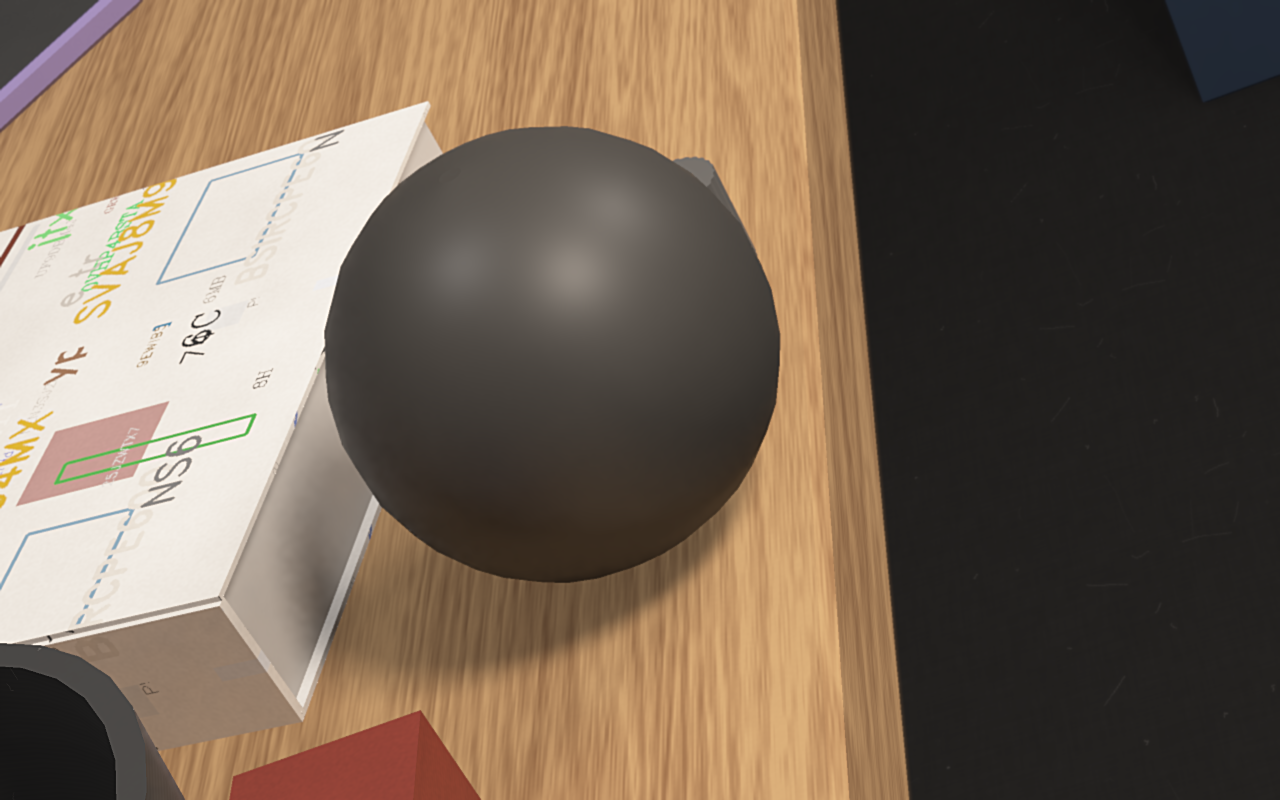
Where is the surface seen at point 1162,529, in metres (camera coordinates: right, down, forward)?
(0.346, 0.086, 1.711)

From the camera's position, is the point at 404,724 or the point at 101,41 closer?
the point at 404,724

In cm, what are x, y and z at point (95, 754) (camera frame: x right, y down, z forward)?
(-5.3, 3.4, 25.0)

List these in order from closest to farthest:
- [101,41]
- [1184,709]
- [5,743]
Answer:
[5,743]
[101,41]
[1184,709]

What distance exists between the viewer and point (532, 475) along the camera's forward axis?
0.350 metres

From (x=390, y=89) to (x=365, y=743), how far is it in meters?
0.249

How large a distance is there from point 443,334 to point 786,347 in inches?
3.31

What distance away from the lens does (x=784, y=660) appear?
1.172 ft

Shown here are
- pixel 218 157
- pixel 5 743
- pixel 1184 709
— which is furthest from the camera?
pixel 1184 709

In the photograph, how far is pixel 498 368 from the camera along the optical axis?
346 millimetres

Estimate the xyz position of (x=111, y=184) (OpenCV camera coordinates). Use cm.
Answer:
(-11.9, -4.9, 58.3)

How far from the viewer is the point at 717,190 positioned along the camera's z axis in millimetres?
431

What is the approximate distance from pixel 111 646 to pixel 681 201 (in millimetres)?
112

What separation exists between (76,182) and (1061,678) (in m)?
1.147

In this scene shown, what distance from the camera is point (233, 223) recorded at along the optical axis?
0.477 meters

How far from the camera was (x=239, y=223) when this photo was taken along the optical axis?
47.6 centimetres

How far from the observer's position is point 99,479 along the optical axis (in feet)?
1.391

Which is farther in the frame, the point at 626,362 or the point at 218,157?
the point at 218,157

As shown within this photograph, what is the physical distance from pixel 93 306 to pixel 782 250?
130mm

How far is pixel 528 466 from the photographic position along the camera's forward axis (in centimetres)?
35.0

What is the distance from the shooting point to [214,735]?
0.400 m

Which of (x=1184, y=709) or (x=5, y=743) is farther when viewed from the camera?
(x=1184, y=709)
